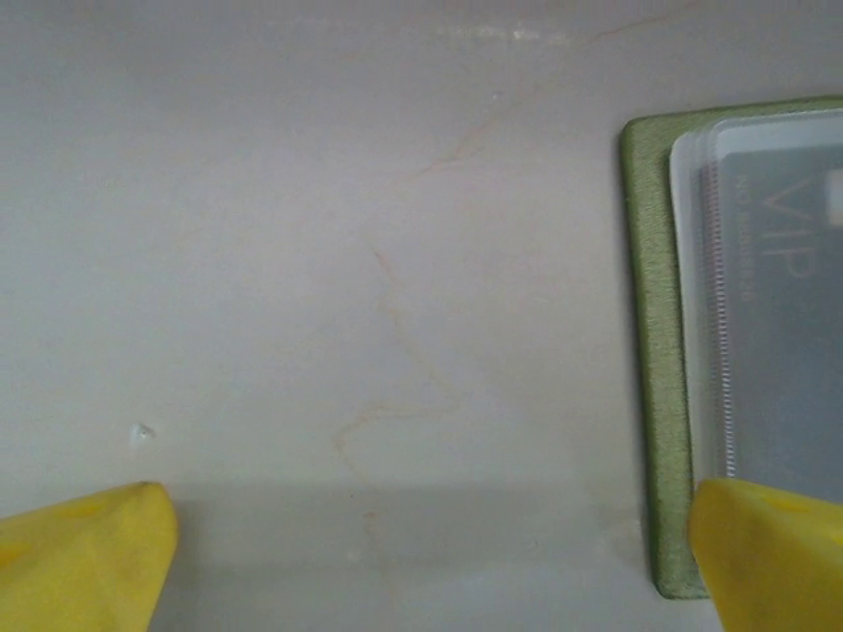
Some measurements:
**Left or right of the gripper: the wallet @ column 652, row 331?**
Right.

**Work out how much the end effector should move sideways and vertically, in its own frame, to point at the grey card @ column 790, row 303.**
Right: 76 mm; up: 27 mm.

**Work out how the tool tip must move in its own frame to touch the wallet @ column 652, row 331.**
Right: 47 mm; up: 21 mm; forward: 29 mm.

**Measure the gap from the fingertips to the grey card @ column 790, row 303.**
86 mm.

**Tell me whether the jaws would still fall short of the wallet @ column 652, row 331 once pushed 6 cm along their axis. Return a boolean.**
False

